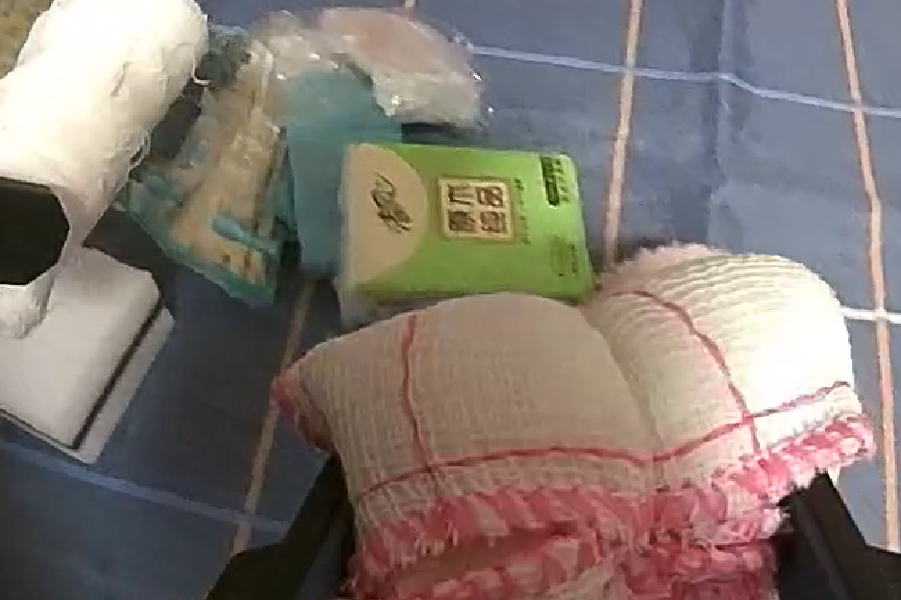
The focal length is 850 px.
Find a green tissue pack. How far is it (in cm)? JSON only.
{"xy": [438, 222], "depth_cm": 23.1}
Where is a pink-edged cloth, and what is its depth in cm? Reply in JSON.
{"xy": [562, 478], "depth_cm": 9.3}
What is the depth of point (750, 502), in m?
0.100
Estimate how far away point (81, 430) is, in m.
0.206
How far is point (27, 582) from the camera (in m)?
0.198
